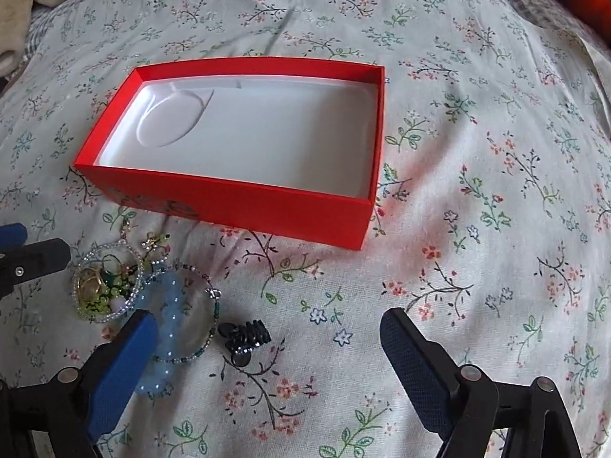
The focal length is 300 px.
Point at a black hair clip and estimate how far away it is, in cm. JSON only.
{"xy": [246, 335], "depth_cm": 14.0}
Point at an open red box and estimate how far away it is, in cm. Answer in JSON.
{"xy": [229, 201], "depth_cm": 14.7}
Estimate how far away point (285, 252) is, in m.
0.169
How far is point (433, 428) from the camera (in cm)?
6.0
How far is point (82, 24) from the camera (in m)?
0.379
